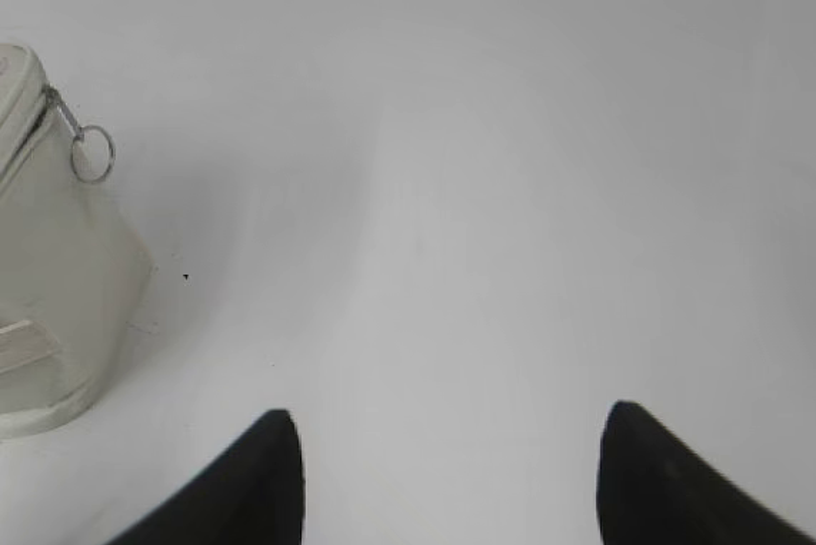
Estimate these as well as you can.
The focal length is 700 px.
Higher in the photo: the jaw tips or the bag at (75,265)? The bag at (75,265).
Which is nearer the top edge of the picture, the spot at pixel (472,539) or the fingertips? The fingertips.
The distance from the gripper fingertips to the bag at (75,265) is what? 30.6 cm.
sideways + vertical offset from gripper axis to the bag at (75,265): Left by 18.5 cm, down by 5.0 cm.
